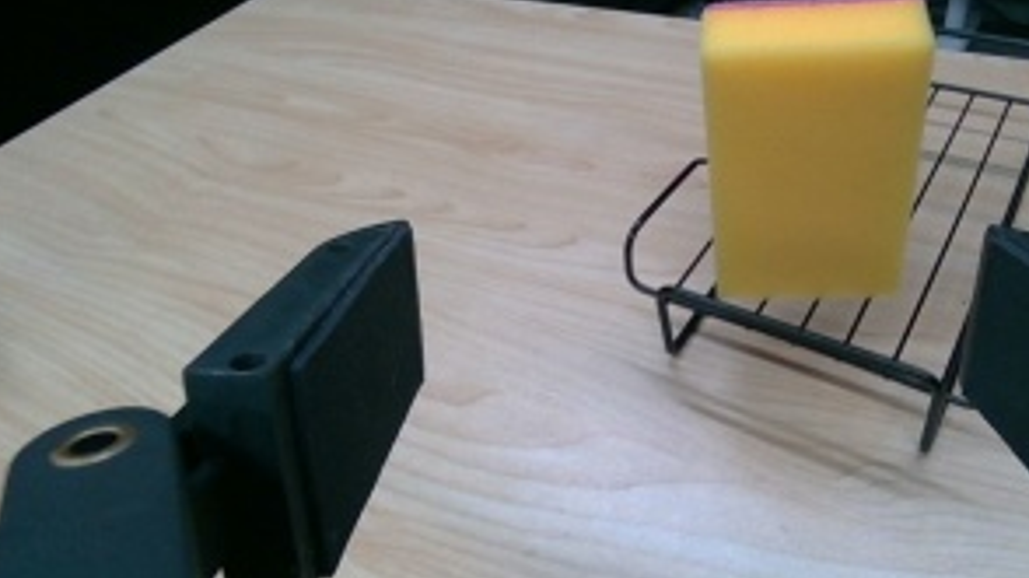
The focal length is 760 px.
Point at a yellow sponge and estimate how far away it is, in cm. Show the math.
Pixel: (817, 64)
Edge pixels: (708, 145), (918, 145)
Span in pixels = 918 - 708 = 210 px
Actual span ≈ 6.7 cm
Distance from the camera = focal length · actual span / span in pixels = 760 · 6.7 / 210 = 24.2 cm
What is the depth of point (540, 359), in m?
0.335
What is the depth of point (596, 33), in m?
0.554
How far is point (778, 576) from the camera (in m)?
0.253
